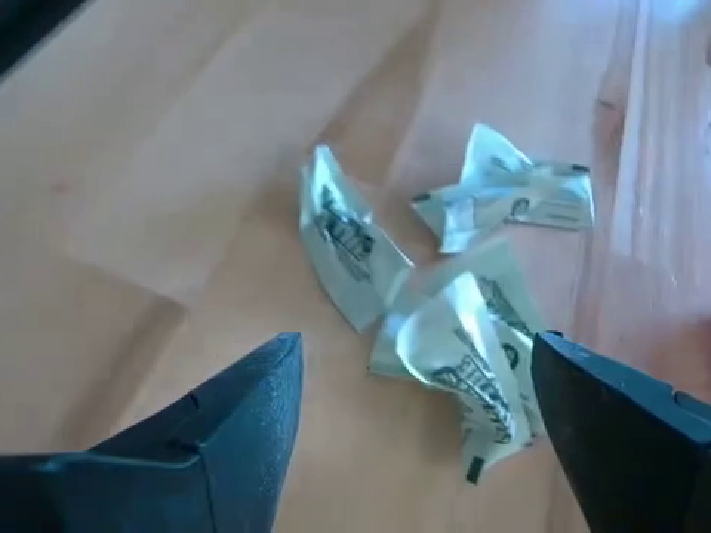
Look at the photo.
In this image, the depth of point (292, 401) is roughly 9.6 centimetres.
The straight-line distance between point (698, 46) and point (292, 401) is 32.4 centimetres.
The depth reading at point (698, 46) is 27.7 centimetres.
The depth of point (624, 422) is 7.1 centimetres.
